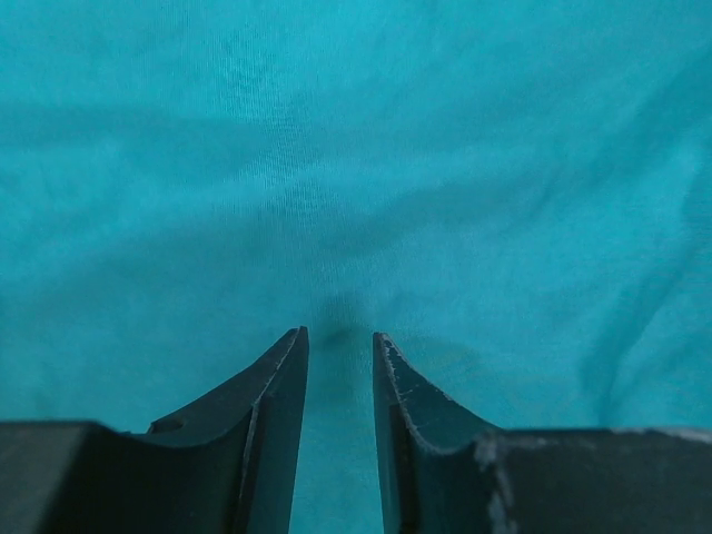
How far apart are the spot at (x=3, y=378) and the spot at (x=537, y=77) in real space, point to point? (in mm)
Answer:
233 millimetres
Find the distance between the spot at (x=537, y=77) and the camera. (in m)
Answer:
0.166 metres
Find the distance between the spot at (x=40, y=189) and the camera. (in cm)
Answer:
15.3 centimetres
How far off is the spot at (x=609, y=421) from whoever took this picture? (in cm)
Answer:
19.6 centimetres
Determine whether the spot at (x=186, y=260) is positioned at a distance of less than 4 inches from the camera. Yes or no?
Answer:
no
